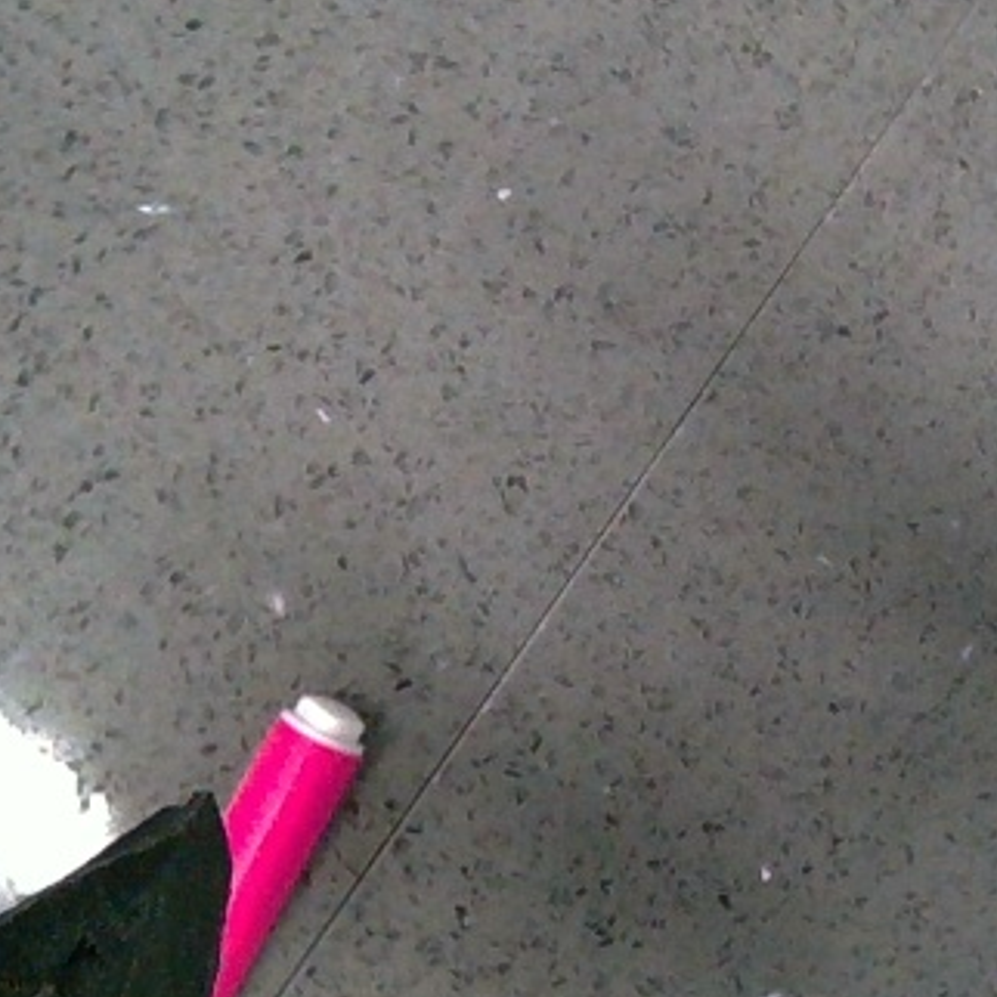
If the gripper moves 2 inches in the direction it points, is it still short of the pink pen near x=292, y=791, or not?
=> yes
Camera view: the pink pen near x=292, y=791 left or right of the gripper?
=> left
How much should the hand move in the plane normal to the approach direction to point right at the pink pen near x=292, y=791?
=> left 2.5 inches, down 2.4 inches
